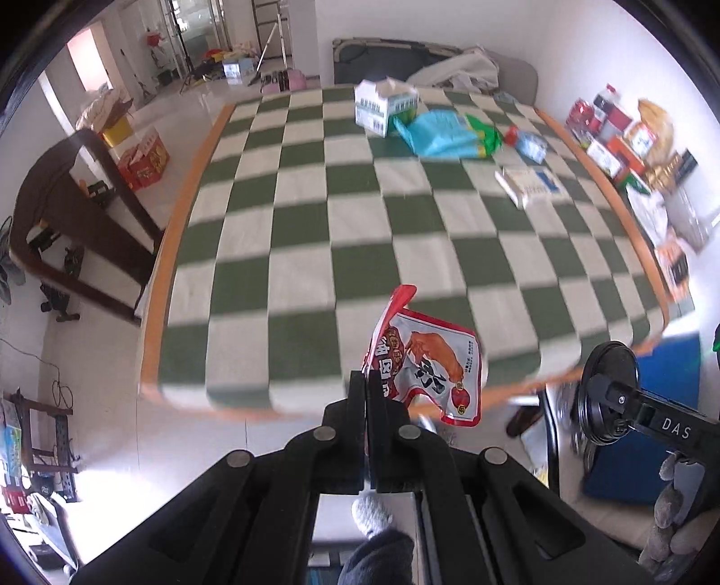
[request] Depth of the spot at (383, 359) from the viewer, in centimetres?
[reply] 12.7
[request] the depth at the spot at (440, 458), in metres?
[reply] 0.067
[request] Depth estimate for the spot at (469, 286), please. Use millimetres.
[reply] 299
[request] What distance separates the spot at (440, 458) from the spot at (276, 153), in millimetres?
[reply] 466
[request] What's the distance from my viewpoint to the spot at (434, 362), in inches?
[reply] 5.1
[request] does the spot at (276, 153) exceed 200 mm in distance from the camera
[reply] yes
